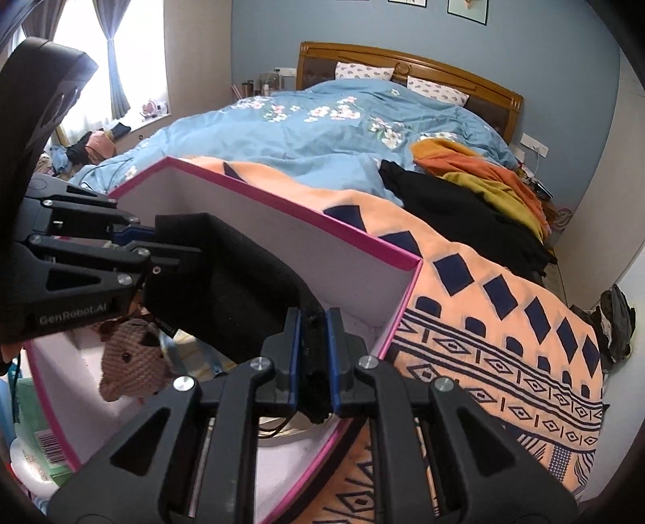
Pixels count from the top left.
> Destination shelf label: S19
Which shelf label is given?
The shelf label given is S19.
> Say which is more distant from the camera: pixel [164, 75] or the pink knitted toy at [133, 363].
pixel [164, 75]
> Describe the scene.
A black gripper is working at a white box with pink edges in a bedroom, with dark cloth at its jaws. Behind it is a bed with a wooden headboard, floral bedding and a patterned cover, with some clothes piled on top. A bright window with curtains is on the left.
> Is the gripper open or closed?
The gripper looks mostly closed, with its jaws around dark cloth.
